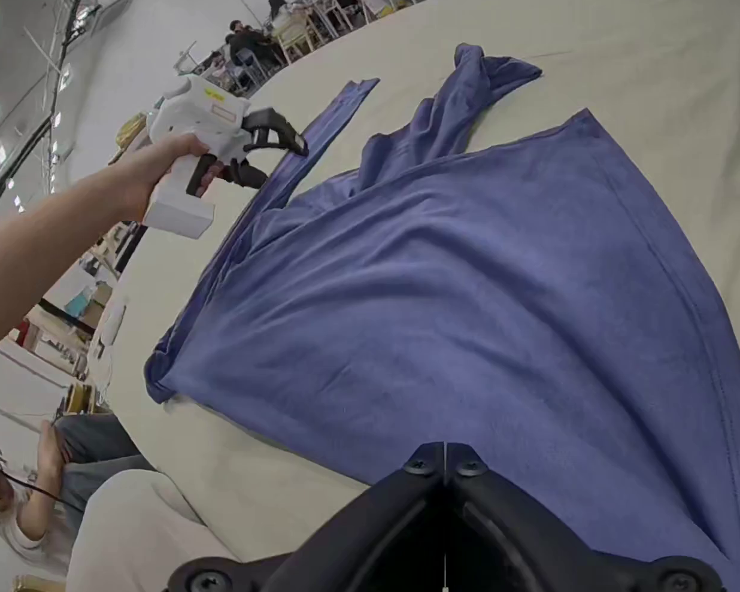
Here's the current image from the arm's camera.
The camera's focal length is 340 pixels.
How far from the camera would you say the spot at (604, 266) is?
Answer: 16.7 cm.
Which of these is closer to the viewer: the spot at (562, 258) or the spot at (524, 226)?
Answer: The spot at (562, 258).
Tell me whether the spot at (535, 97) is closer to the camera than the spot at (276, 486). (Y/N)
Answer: N.
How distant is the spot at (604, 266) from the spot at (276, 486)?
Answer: 27.5 cm.
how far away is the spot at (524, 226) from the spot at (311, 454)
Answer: 21.9 cm.
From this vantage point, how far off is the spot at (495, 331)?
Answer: 19.0 cm.
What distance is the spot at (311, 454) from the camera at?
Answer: 22.4 cm.
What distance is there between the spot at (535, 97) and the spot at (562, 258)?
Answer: 21.9 cm.
